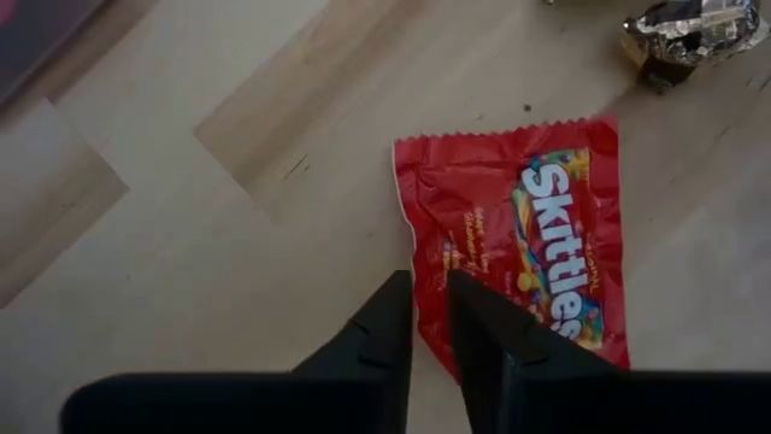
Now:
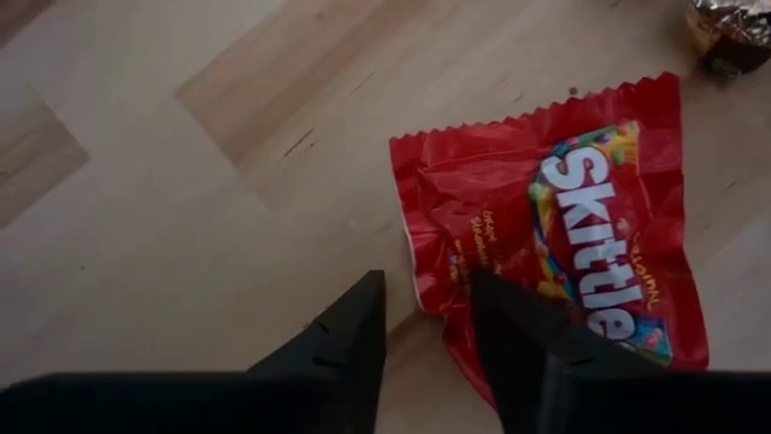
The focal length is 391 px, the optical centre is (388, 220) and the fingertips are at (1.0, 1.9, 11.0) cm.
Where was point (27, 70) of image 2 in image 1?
[76, 122]
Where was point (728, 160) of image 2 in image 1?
[668, 159]
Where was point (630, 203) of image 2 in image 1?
[584, 210]
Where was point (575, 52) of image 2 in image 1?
[530, 75]
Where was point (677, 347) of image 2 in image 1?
[607, 322]
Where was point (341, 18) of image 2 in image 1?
[326, 59]
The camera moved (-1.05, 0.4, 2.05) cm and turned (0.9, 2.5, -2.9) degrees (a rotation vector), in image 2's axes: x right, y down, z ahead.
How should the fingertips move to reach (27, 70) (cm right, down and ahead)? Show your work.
In image 1: (76, 122)
Lens distortion: small
Without the rotation = (76, 122) rotated by (-0.9, -2.5, 2.9) degrees = (54, 108)
Disparity in y = 108 - 70 = 38 px
Pixels from centre = 108 - 220 = -112 px
Depth = (focal length × move down - pixels from centre × move ahead) / disparity = (391 × 0.4 - (-112) × 2.05) / 38 = (156.4 - (-229.6)) / 38 = 386 / 38 = 10.2 cm
Right of the camera = (x - centre x) × depth / focal length = (27 - 388) × 10.2 / 391 = -9.4 cm
Down from the camera = (y - centre y) × depth / focal length = (70 - 220) × 10.2 / 391 = -3.9 cm
From the fingertips = (right, down, depth) - fingertips = (-9.4, -3.9, 10.2) - (1.0, 1.9, 11.0) = (-10.4, -5.8, -0.8) cm
Would closing now pinch that exact spot? no
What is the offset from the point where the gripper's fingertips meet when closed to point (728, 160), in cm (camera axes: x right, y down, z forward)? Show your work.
In image 1: (668, 159)
Lens distortion: small
Without the rotation = (668, 159) rotated by (-0.9, -2.5, 2.9) degrees = (645, 180)
Disparity in x = 645 - 728 = -83 px
Pixels from centre = 645 - 388 = 257 px
Depth = (focal length × move right - pixels from centre × move ahead) / disparity = (391 × (-1.05) - 257 × 2.05) / (-83) = (-410.55 - 526.85) / (-83) = -937.4 / (-83) = 11.3 cm
Right of the camera ≈ 10.0 cm
Down from the camera ≈ -1.7 cm
From the fingertips = (right, down, depth) - fingertips = (10.0, -1.7, 11.3) - (1.0, 1.9, 11.0) = (9.0, -3.6, 0.3) cm
Would closing now pinch that exact spot? no
